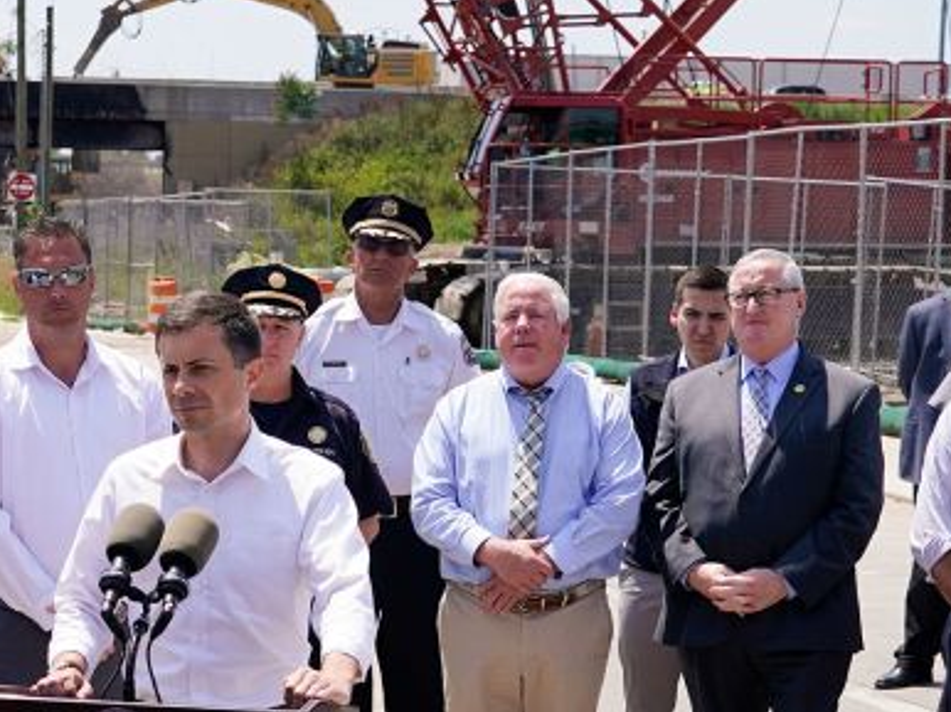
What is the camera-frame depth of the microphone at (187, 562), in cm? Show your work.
Opposite edges: (206, 512), (159, 594)
True span parallel to the image plane ≈ 15.2 cm
Span in the image = sqrt((206 - 159)^2 + (594 - 512)^2) = 95 px
Focal length ≈ 2460 px
Depth = focal length * true span / span in the image = 2460 * 15.2 / 95 = 393.6 cm
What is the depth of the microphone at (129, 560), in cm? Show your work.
Opposite edges: (141, 503), (111, 605)
True span parallel to the image plane ≈ 17.1 cm
Span in the image = sqrt((141 - 111)^2 + (605 - 503)^2) = 106 px
Depth = focal length * true span / span in the image = 2460 * 17.1 / 106 = 396.8 cm
